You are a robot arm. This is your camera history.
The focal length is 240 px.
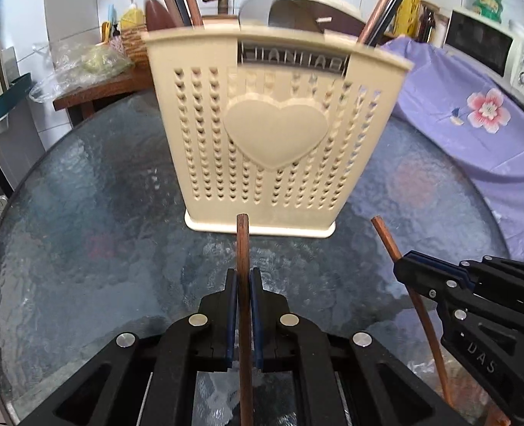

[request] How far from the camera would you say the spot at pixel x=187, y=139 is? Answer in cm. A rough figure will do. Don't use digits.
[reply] thirteen centimetres
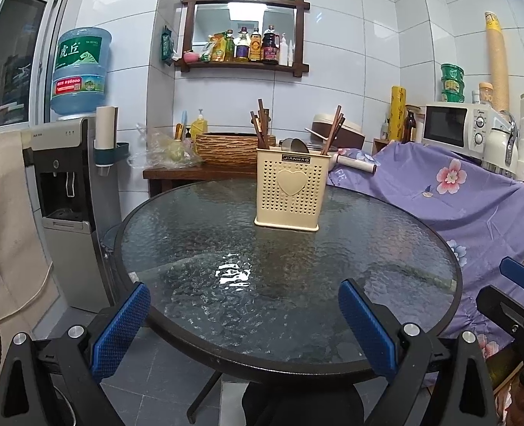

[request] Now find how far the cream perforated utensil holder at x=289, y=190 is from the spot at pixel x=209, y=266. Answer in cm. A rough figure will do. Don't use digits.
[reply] twenty-one centimetres
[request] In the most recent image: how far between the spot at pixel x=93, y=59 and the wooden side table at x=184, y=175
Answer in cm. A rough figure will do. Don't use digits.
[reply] sixty-six centimetres
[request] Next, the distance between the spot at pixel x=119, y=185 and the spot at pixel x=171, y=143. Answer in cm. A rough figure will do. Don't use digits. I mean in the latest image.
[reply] thirty-three centimetres
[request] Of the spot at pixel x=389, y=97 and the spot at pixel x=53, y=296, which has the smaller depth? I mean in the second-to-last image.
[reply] the spot at pixel x=389, y=97
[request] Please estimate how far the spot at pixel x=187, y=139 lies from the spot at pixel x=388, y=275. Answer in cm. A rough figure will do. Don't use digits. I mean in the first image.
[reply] nineteen centimetres
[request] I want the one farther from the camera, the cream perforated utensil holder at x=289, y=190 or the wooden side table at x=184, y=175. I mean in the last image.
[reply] the wooden side table
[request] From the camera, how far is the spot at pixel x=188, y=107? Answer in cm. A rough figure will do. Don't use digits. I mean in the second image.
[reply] one hundred twenty-five centimetres
